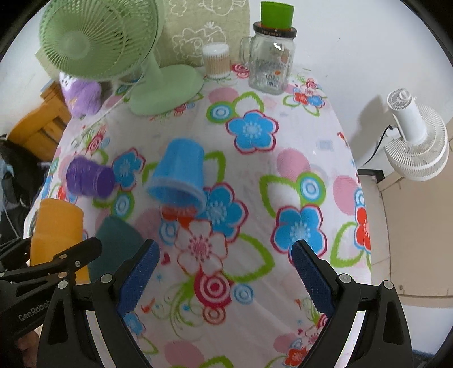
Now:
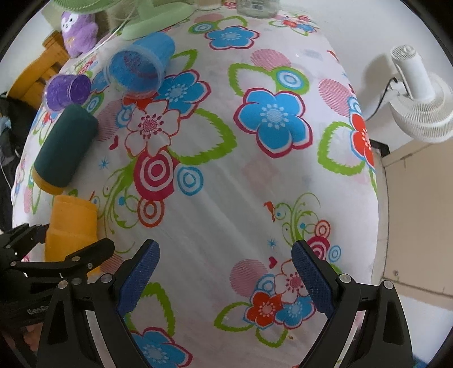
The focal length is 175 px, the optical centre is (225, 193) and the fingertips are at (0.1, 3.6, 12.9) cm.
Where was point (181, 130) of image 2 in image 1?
[230, 254]
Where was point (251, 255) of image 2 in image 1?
[286, 330]
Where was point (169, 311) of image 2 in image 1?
out of view
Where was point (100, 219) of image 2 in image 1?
[165, 320]
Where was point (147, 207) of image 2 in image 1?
[211, 312]
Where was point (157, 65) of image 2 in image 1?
[199, 196]
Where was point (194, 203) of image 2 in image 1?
[248, 308]
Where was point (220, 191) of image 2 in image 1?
[266, 298]
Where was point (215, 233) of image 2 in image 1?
[263, 323]
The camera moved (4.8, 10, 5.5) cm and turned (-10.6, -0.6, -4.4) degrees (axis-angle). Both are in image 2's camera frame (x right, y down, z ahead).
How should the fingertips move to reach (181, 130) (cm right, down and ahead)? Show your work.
In image 1: (230, 254)
Lens distortion: too large to triangulate
Depth by eye ≈ 16.4 cm
Right of the camera ≈ -4.3 cm
Down from the camera ≈ -6.4 cm
Offset = (right, down, depth) - fingertips = (-4.3, -6.4, 16.4) - (0.1, 3.6, 12.9) = (-4.4, -10.0, 3.5) cm
Between the fingers? no
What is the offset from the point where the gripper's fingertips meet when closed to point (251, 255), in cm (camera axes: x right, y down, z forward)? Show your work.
In image 1: (286, 330)
Lens distortion: too large to triangulate
Depth by eye ≈ 14.1 cm
Right of the camera ≈ 2.3 cm
Down from the camera ≈ 5.3 cm
Offset = (right, down, depth) - fingertips = (2.3, 5.3, 14.1) - (0.1, 3.6, 12.9) = (2.2, 1.7, 1.2) cm
Between the fingers? no
